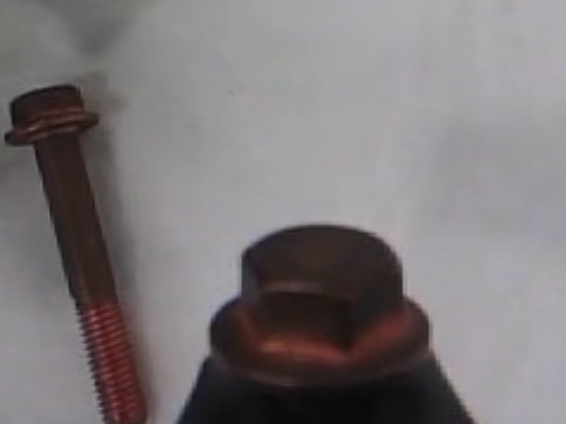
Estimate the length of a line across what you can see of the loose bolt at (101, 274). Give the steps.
True size ≈ 7.3 cm
Edges: (38, 91), (148, 409)
Size in pixels = √((148 - 38)² + (409 - 91)²) = 336 px
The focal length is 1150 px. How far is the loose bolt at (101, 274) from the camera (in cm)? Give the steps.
Depth = focal length · true size / size in pixels = 1150 · 7.3 / 336 = 25.0 cm
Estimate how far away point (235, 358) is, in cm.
9.7
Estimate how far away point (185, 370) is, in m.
0.253
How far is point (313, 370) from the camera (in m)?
0.095
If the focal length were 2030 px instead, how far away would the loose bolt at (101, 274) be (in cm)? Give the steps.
Depth = focal length · true size / size in pixels = 2030 · 7.3 / 336 = 44.1 cm
